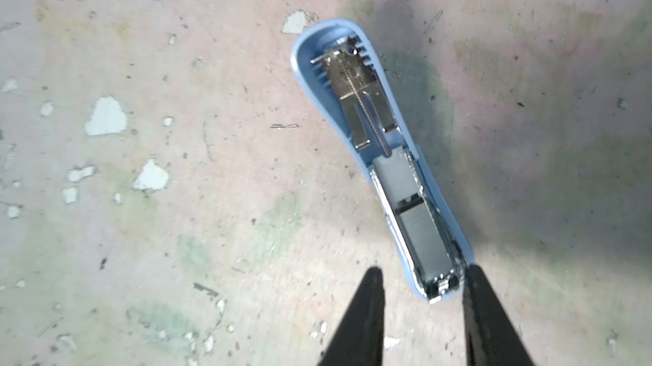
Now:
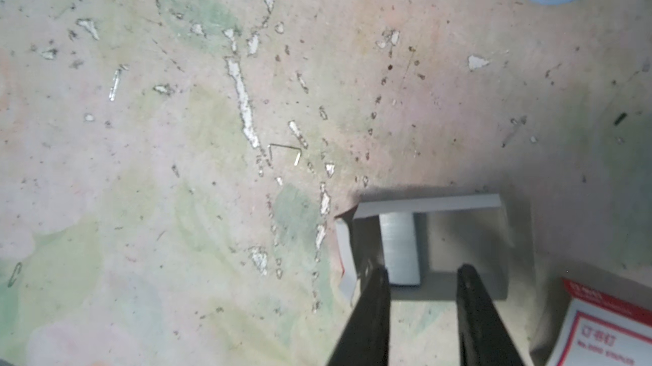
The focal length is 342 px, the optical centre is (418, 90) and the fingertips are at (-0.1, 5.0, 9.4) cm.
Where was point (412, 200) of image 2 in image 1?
out of view
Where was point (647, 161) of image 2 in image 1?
out of view
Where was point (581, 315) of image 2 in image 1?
out of view
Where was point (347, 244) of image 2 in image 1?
out of view
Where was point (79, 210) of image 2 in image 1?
out of view
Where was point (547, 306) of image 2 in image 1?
out of view
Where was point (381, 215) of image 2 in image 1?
out of view
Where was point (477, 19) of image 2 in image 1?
[387, 308]
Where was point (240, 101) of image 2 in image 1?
out of view
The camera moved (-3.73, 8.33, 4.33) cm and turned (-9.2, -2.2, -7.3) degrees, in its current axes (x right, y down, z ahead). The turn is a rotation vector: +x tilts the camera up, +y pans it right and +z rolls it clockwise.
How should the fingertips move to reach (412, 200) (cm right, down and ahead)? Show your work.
In image 1: out of view, so can't triangulate
Depth ≈ 12.4 cm
Right of the camera ≈ -0.2 cm
Down from the camera ≈ 3.7 cm
From the fingertips = (right, down, depth) - fingertips = (-0.2, 3.7, 12.4) - (-0.1, 5.0, 9.4) = (-0.1, -1.3, 3.0) cm
Between the fingers? no
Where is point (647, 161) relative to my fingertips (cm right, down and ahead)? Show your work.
In image 1: out of view, so can't triangulate
Depth ≈ 11.4 cm
Right of the camera ≈ 7.6 cm
Down from the camera ≈ 2.2 cm
From the fingertips = (right, down, depth) - fingertips = (7.6, 2.2, 11.4) - (-0.1, 5.0, 9.4) = (7.7, -2.8, 2.0) cm
Between the fingers? no
